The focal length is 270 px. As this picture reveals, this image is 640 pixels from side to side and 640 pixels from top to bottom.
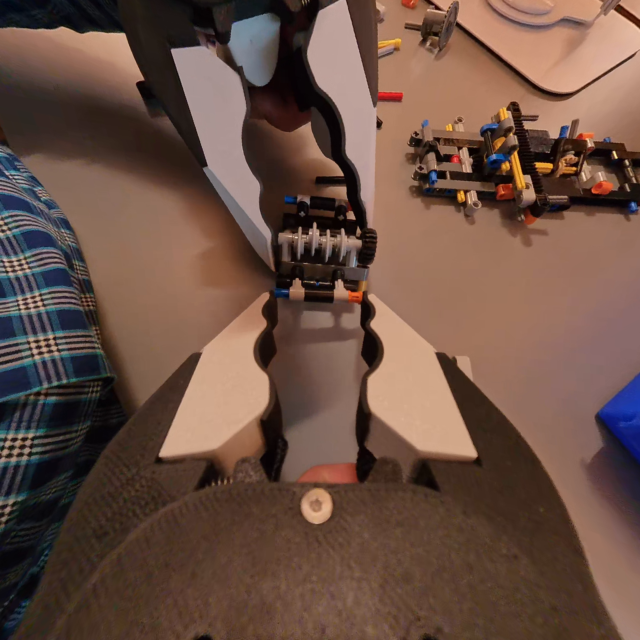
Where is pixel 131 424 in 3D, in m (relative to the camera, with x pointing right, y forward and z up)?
(-0.047, 0.068, -0.026)

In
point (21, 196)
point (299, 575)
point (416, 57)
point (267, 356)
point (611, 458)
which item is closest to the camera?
point (299, 575)

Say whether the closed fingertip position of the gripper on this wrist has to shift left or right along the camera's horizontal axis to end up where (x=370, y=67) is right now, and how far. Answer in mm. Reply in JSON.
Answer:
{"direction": "right", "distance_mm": 23}

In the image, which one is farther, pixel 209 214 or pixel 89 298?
pixel 209 214

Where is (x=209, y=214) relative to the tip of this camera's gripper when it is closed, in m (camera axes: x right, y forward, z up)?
(-0.076, 0.032, 0.057)

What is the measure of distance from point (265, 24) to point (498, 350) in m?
0.212

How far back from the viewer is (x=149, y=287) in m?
0.166

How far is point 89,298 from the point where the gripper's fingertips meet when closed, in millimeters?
134

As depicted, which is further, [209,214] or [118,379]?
[209,214]

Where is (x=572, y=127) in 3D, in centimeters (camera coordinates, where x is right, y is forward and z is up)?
(18.8, 20.0, 14.4)

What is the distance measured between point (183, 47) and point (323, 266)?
0.109 metres

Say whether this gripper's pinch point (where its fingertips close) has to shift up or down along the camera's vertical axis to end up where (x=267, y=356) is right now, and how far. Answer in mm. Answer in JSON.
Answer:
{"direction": "down", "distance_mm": 29}

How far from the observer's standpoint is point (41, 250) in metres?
0.116

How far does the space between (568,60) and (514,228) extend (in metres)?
0.211

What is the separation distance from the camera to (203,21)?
11.2cm

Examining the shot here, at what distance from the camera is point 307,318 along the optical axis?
0.168 meters

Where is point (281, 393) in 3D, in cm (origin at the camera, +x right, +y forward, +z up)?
(-2.2, 15.3, -4.2)

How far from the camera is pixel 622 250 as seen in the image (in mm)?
199

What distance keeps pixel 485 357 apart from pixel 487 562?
0.483 feet

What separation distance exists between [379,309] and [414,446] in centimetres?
6.3

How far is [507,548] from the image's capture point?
4.4 centimetres

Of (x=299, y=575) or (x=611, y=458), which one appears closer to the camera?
(x=299, y=575)

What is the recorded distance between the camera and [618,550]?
0.141m

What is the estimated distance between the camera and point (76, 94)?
0.205 m

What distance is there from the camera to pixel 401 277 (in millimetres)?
181

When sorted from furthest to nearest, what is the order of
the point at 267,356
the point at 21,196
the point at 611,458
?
1. the point at 611,458
2. the point at 21,196
3. the point at 267,356

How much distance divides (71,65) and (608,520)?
475 millimetres
